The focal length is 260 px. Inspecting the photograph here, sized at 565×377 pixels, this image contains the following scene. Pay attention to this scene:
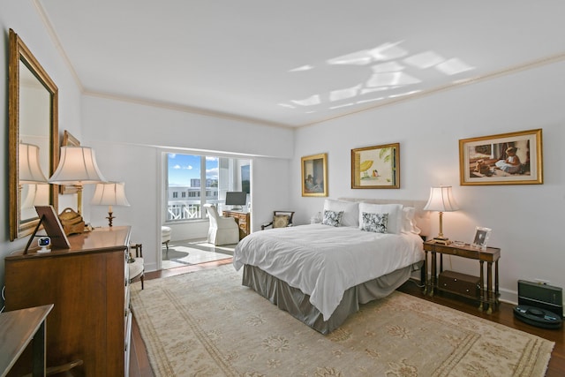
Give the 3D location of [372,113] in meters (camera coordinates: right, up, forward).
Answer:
(1.59, 1.32, 4.55)

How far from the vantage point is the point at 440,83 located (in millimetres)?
3500

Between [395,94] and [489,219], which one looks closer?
[489,219]

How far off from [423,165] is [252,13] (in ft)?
10.4

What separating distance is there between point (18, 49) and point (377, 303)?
383 centimetres

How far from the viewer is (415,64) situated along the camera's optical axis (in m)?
2.95

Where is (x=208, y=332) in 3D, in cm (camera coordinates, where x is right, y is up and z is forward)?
(-71, -138, 249)

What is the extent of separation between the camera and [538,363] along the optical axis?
2.02m

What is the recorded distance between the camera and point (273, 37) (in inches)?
95.1

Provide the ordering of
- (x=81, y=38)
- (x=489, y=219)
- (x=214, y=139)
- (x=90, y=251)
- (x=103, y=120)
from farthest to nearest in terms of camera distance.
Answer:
(x=214, y=139) → (x=103, y=120) → (x=489, y=219) → (x=81, y=38) → (x=90, y=251)

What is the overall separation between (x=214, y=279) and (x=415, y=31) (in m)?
3.92

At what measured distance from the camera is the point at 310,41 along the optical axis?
2488mm

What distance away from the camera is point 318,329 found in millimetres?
2490

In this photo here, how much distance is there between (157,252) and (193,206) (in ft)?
10.3

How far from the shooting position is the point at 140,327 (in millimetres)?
2586

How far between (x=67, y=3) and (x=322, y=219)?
4169 mm

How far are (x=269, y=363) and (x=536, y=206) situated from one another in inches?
131

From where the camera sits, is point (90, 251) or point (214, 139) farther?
point (214, 139)

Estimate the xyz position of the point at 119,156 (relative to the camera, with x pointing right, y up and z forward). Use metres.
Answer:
(-2.61, 0.51, 4.16)

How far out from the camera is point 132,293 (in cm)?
340

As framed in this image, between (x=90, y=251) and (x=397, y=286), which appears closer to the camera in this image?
(x=90, y=251)

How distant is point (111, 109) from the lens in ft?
12.9

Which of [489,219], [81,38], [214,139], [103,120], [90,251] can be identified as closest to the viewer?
[90,251]
